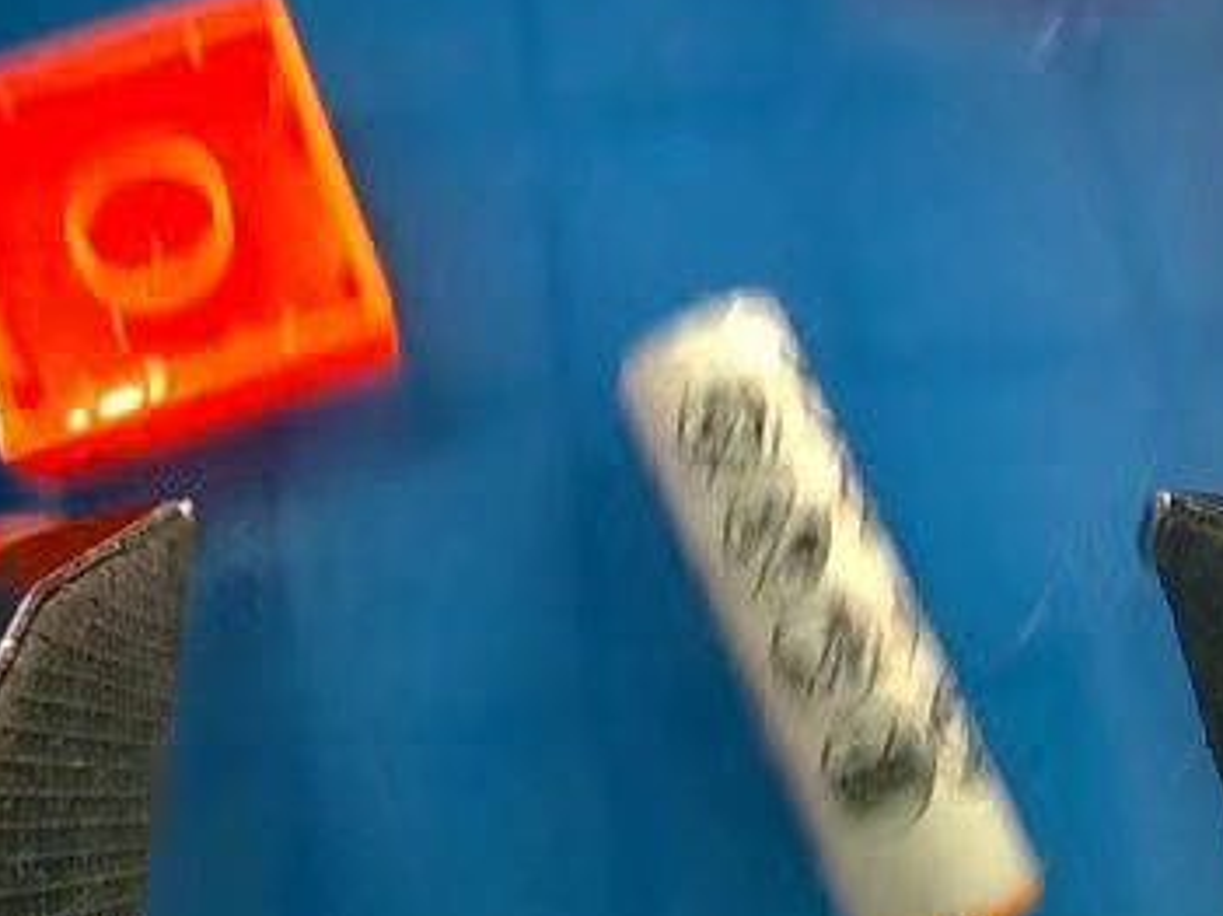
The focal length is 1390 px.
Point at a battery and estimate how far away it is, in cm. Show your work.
Position in the image: (910, 816)
Opposite edges: (738, 671), (915, 596)
Apparent size = sqrt((915 - 738)**2 + (671 - 596)**2) = 192 px
True size ~ 1.5 cm
Distance from the camera = focal length * true size / apparent size = 1390 * 1.5 / 192 = 10.9 cm
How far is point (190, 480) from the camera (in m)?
0.123
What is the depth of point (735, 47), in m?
0.133
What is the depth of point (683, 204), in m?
0.130
